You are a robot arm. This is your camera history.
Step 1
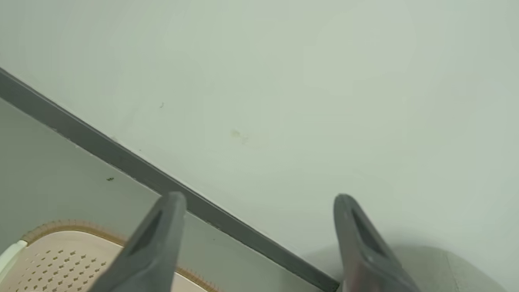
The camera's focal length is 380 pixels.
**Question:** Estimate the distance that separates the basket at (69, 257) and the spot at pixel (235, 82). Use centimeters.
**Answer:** 33.4

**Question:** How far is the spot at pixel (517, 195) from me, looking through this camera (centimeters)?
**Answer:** 66.0

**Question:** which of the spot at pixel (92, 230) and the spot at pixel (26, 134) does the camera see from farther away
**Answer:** spot at pixel (26, 134)

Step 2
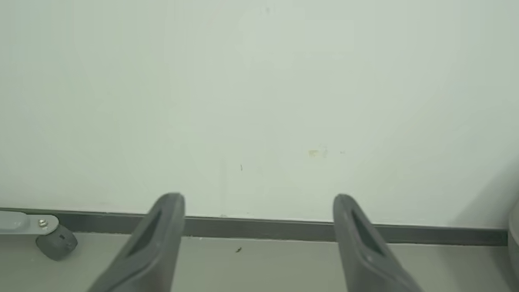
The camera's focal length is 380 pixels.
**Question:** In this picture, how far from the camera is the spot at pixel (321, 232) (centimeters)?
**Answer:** 71.9

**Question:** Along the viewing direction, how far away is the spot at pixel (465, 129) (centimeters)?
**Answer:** 61.5

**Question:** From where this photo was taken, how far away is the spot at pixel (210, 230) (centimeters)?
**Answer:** 69.9

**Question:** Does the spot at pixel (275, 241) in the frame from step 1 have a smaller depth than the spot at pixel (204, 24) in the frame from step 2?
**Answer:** no

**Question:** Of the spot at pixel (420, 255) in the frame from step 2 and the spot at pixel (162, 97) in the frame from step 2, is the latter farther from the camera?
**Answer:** no

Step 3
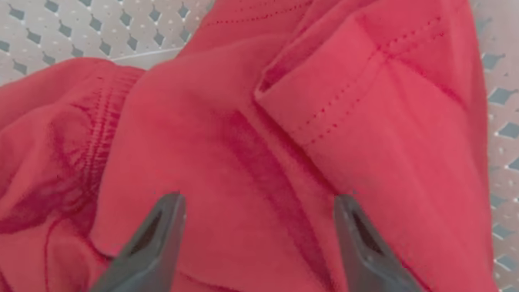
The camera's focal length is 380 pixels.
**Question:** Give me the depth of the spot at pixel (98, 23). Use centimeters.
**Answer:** 16.8

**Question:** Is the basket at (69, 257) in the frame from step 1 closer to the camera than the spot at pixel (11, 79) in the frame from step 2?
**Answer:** yes

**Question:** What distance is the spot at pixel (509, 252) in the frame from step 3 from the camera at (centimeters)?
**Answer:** 13.0

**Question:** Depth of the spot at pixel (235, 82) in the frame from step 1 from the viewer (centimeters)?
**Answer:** 57.7

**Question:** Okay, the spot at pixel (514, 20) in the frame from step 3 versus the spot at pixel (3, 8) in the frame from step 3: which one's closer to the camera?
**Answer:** spot at pixel (514, 20) in the frame from step 3

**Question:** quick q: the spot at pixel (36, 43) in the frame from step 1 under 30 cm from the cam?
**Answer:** no

